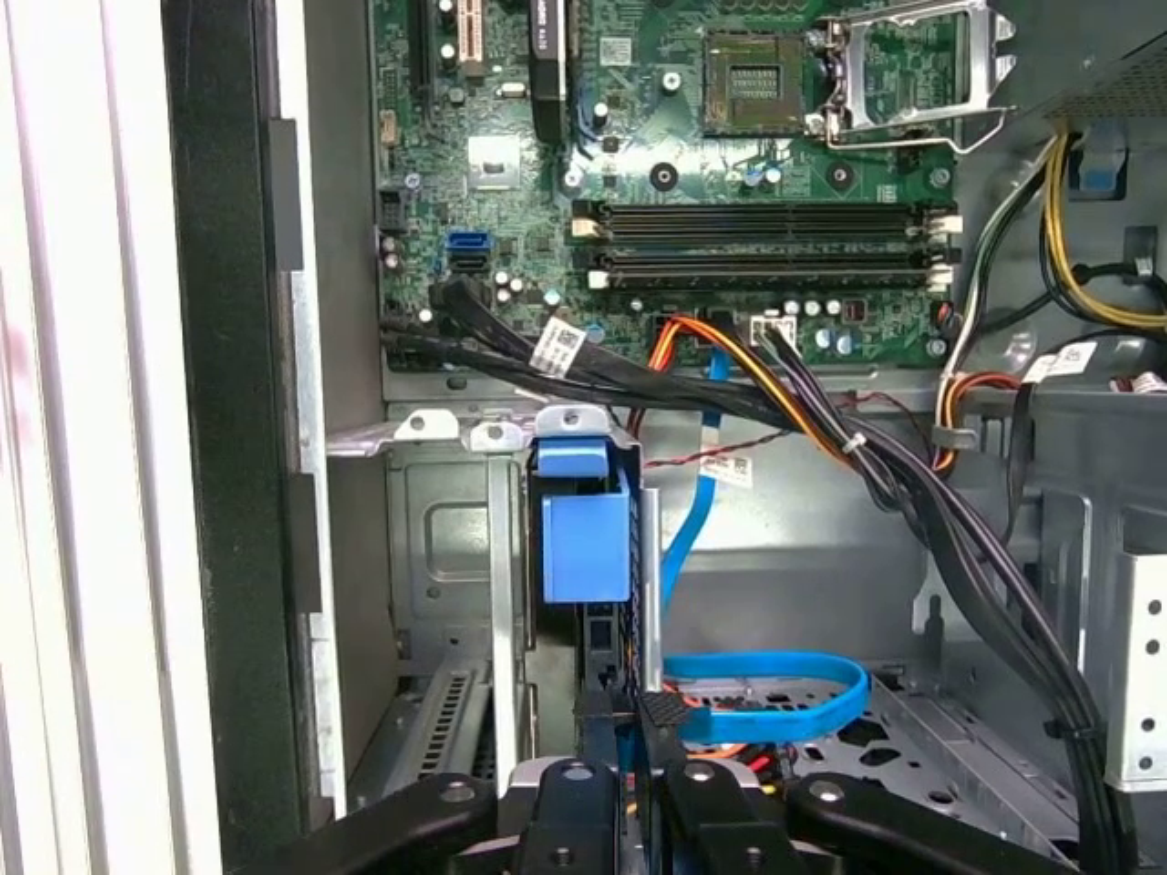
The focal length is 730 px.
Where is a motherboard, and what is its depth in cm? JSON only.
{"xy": [617, 163], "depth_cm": 30.4}
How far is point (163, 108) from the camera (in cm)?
14.9
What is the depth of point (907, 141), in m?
0.30
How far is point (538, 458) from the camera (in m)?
0.17
